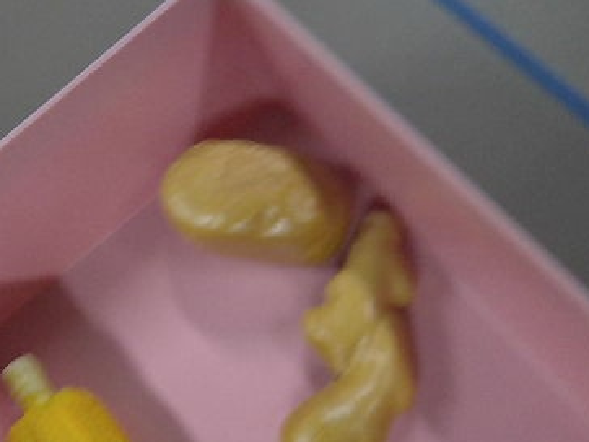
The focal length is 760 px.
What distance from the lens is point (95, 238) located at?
42.6 cm

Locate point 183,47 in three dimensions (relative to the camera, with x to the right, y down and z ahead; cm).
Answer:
(-5.3, -8.1, 36.3)

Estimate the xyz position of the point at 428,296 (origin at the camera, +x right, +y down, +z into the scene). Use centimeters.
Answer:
(6.7, 3.8, 38.0)

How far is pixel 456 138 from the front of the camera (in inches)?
15.92

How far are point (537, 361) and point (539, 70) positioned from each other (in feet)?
0.50

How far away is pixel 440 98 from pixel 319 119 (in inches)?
2.65

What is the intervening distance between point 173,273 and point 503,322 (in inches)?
6.92

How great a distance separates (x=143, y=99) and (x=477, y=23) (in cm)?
18.6

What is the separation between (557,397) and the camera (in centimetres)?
35.2

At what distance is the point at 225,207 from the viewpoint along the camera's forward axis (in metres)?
0.37

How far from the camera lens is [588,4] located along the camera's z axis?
414 mm

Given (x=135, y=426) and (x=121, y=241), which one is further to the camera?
(x=121, y=241)

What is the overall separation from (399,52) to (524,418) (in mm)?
205

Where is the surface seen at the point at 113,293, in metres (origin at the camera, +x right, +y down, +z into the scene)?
(-0.103, 0.041, 0.421)

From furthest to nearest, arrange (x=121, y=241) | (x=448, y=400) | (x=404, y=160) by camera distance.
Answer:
(x=121, y=241)
(x=448, y=400)
(x=404, y=160)

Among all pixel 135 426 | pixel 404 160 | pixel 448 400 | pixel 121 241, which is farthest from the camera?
pixel 121 241

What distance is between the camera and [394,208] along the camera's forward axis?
0.39 metres

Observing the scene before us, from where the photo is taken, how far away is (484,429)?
354 mm

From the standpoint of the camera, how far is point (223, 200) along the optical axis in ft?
1.21

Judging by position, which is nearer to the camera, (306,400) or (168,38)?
(168,38)

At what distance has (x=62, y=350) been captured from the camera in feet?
1.37

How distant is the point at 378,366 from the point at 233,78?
0.551 feet

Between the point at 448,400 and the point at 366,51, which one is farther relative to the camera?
the point at 366,51
